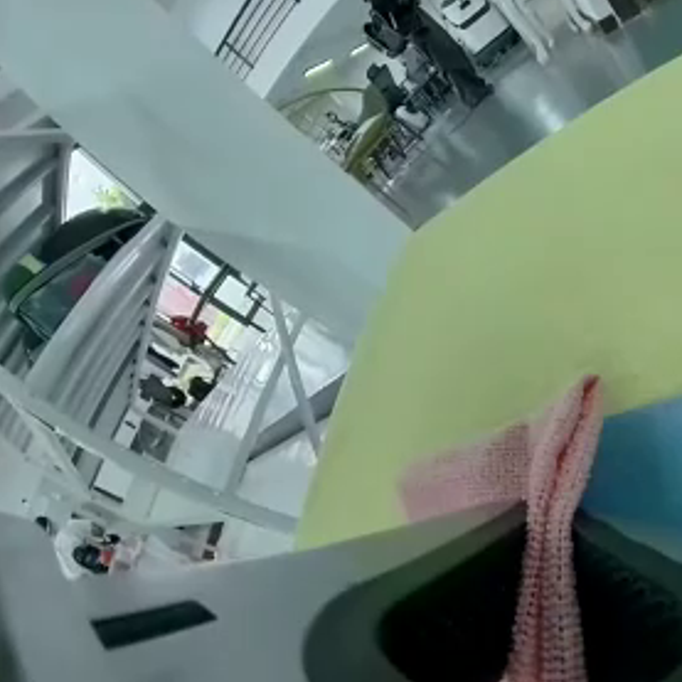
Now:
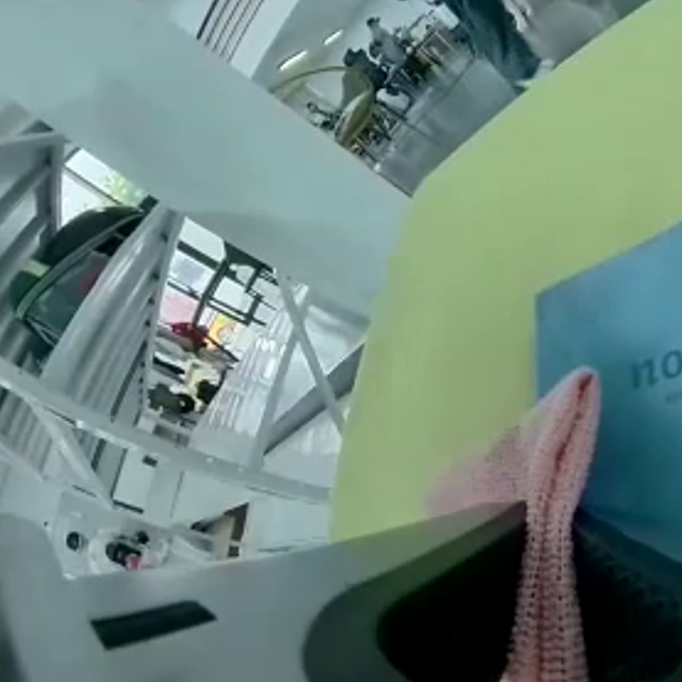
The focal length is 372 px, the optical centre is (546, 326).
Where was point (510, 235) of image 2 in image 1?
[481, 334]
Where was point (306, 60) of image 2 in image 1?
[331, 69]
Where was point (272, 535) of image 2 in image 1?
[244, 547]
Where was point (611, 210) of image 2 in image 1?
[585, 338]
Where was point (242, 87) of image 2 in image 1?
[252, 104]
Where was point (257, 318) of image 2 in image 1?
[255, 322]
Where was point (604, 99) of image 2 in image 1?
[598, 184]
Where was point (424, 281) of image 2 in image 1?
[395, 360]
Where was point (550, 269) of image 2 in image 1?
[513, 394]
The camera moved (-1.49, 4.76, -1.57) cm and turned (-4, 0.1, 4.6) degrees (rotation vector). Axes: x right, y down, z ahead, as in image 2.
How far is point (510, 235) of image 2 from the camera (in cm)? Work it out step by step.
In image 1: (481, 334)
Lens distortion: small
Corrected for the turn = (481, 334) rotated by (4, -0.1, -4.6) degrees = (480, 313)
Shift in y = 313 - 235 = 78 px
Pixels from centre = 313 - 326 = -13 px
Depth = (focal length * move down - pixels from centre * move ahead) / shift = (372 * 4.76 - (-13) * (-1.57)) / 78 = (1770.72 - 20.41) / 78 = 1750.31 / 78 = 22.4 cm
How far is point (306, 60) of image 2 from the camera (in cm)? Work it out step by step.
In image 1: (331, 69)
Lens distortion: too large to triangulate
Depth ≈ 447.8 cm
